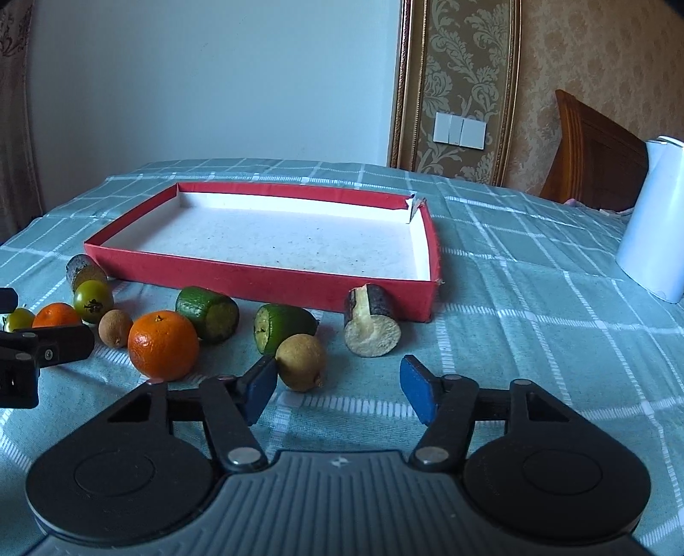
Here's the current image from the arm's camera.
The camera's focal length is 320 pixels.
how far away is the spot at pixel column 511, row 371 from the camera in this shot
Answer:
The spot at pixel column 511, row 371 sits about 18.6 cm away.
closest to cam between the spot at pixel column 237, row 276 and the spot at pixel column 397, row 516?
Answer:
The spot at pixel column 397, row 516, it seems.
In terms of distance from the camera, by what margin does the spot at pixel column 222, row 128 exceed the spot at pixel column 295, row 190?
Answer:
43.3 cm farther.
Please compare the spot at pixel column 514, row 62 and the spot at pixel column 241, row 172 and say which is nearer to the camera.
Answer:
The spot at pixel column 241, row 172, I think.
